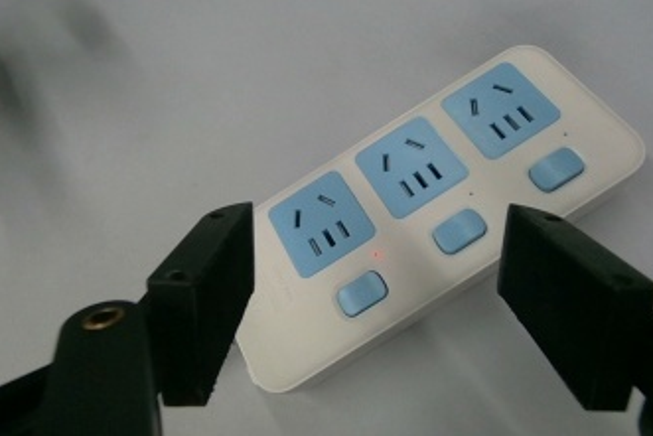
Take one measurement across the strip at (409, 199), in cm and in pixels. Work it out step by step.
True size ≈ 7.0 cm
Opposite edges: (369, 135), (462, 284)
Size in the image = sqrt((462 - 369)^2 + (284 - 135)^2) = 176 px
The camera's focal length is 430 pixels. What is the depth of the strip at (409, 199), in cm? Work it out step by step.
Distance from the camera = focal length * true size / size in the image = 430 * 7.0 / 176 = 17.1 cm
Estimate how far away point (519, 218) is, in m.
0.09
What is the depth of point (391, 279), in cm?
15.6
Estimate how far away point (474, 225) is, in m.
0.15
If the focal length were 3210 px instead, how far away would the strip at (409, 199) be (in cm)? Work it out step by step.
Distance from the camera = focal length * true size / size in the image = 3210 * 7.0 / 176 = 127.7 cm
